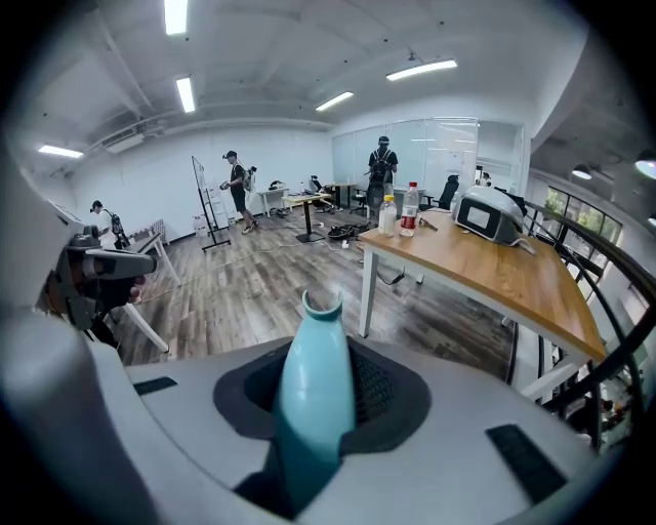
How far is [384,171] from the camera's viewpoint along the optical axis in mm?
2267

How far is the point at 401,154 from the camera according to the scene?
311.8 cm

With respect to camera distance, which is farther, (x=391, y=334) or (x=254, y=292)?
(x=254, y=292)

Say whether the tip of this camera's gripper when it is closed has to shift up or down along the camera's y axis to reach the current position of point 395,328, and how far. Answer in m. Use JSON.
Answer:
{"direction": "down", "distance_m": 0.459}

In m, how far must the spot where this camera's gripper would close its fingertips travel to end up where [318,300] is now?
1.31

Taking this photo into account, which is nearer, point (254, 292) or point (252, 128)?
point (254, 292)

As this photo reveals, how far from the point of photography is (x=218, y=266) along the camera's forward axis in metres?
2.05

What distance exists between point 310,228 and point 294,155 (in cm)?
335.2

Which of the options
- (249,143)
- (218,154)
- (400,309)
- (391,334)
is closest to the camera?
(391,334)

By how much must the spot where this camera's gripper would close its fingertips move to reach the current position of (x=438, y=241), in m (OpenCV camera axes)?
(0.477, -0.135, 0.467)

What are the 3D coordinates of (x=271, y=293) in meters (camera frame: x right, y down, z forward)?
(-0.566, 0.334, 1.495)

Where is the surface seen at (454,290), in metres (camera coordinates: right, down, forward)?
(1.297, 0.306, 1.305)

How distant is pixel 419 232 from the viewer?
2.183ft

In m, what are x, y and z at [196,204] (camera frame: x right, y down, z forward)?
(-3.575, -1.535, 3.355)

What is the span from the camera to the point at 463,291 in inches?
15.37

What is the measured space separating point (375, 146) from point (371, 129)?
509mm

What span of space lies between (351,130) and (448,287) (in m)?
5.02

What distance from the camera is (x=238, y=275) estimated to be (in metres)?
1.81

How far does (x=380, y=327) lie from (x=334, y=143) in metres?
5.76

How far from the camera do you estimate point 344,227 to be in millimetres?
2653

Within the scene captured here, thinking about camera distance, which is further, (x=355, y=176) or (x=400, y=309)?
(x=355, y=176)

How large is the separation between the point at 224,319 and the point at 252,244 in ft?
5.65

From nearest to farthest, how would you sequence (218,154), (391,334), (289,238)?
(391,334) < (289,238) < (218,154)

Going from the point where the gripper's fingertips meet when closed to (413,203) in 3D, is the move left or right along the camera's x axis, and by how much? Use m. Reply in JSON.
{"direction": "right", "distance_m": 0.358}

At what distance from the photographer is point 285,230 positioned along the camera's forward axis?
316.2cm

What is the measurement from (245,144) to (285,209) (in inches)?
89.99

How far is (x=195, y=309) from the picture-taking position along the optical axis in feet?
4.26
